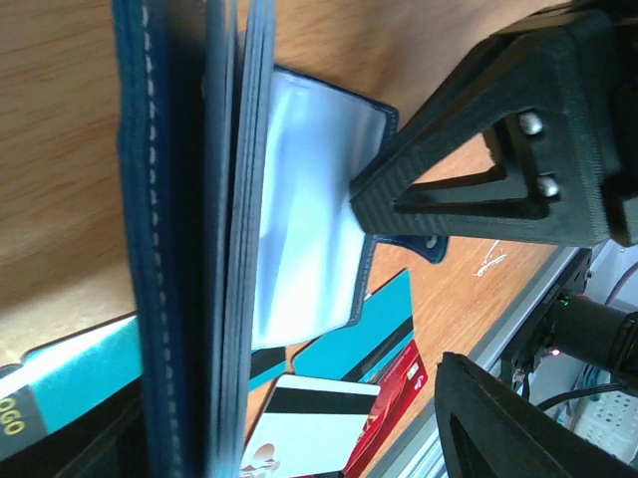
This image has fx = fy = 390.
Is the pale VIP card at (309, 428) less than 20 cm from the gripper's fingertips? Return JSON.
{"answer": true}

